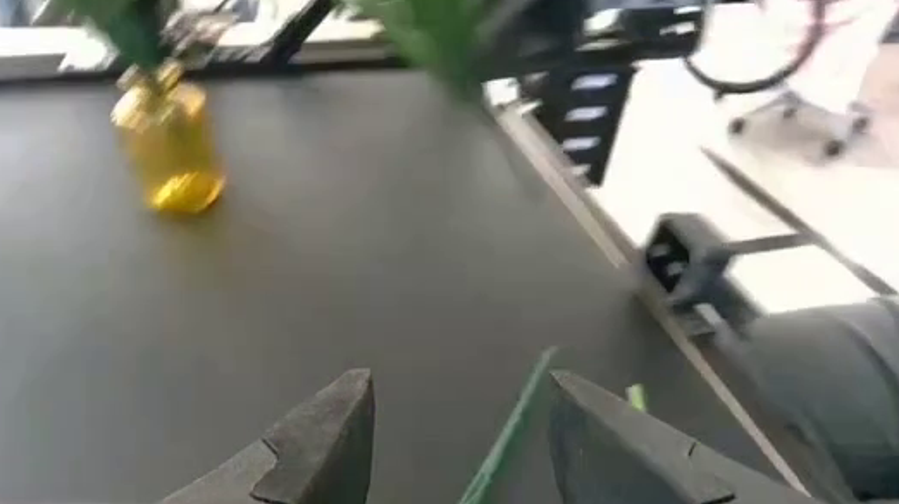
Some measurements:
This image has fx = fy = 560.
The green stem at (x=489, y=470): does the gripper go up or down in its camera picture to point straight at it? Move the hand down.
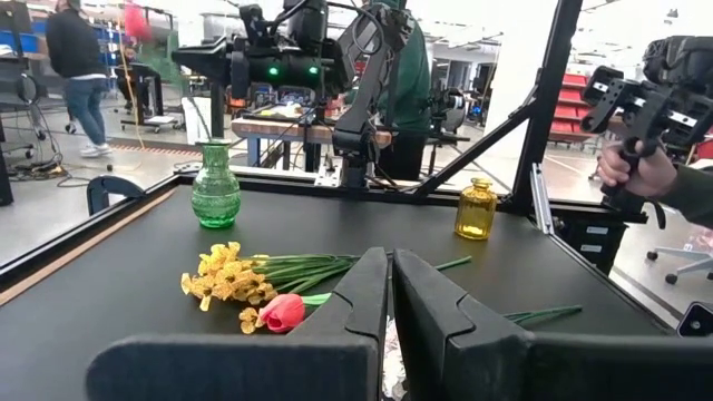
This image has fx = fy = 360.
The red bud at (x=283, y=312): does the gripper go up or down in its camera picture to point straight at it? Move the hand down.
